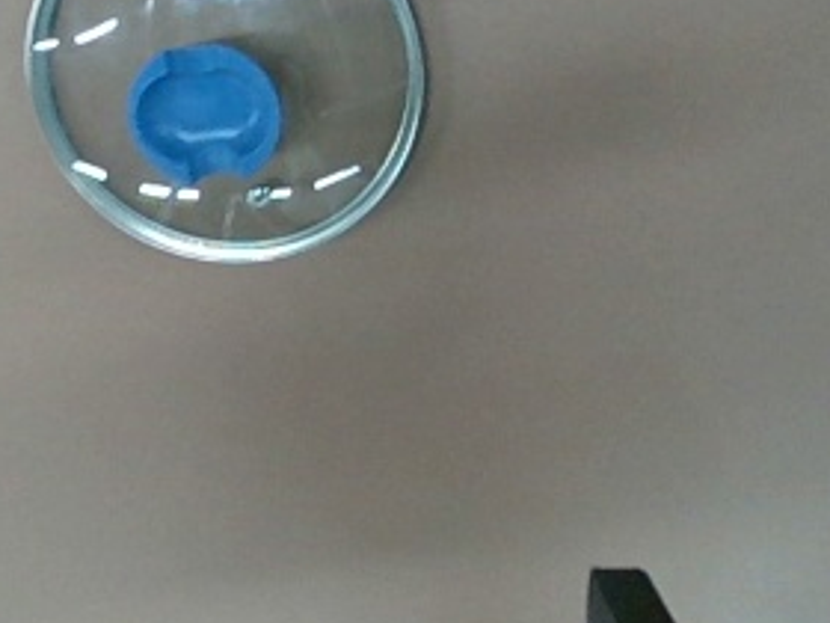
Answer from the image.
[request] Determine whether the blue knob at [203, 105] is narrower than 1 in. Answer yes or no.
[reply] no
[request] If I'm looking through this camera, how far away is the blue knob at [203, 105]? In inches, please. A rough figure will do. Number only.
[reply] 18
